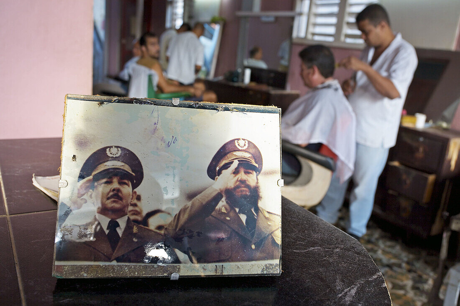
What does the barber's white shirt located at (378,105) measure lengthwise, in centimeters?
84.4 centimeters.
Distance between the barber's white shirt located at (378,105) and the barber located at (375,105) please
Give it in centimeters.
2.6 centimeters.
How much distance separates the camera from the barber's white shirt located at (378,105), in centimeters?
416.6 centimeters.
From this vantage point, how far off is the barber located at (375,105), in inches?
164.7 inches.
